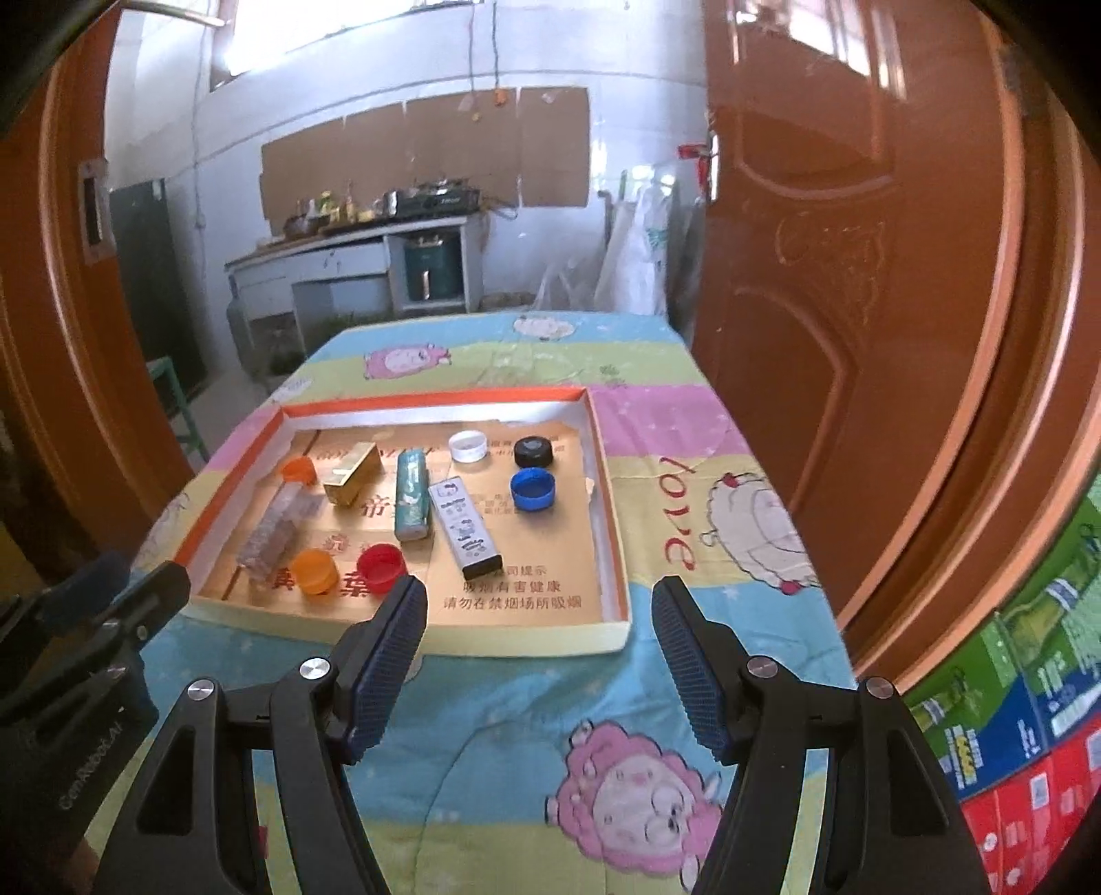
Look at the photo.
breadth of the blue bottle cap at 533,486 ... 3.0 cm
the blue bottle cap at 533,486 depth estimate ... 29.3 cm
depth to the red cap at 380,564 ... 24.1 cm
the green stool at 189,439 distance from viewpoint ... 129.3 cm
